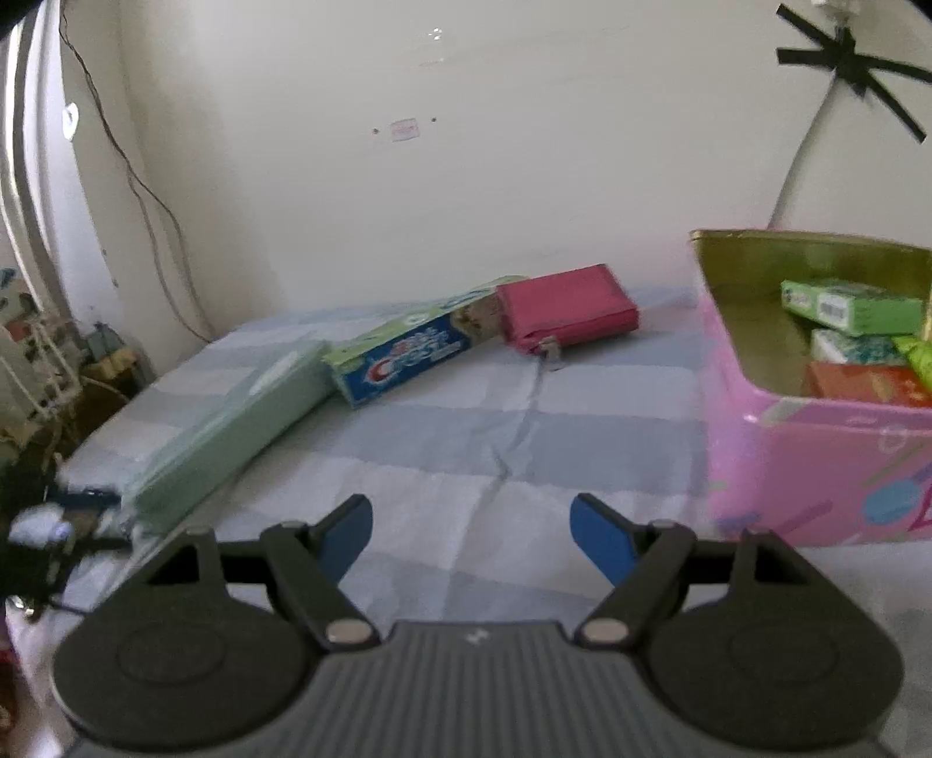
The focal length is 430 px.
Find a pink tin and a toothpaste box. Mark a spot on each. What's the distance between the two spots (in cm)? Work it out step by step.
Pink tin: at (816, 466), depth ≈ 11.9 cm
Toothpaste box: at (414, 355), depth ≈ 34.7 cm
Difference in the image plane ≈ 18.3 cm
Depth difference = 34.7 - 11.9 = 22.8 cm
Distance = √(difference in the image plane² + depth difference²) = √(18.3² + 22.8²) = 29.2 cm
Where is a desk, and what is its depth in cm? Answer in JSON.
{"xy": [466, 442], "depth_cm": 25.9}
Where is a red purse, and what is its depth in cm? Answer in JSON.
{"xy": [568, 312], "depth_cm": 31.7}
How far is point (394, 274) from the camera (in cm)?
54.4
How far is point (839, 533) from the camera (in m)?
0.128
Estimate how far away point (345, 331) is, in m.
0.493
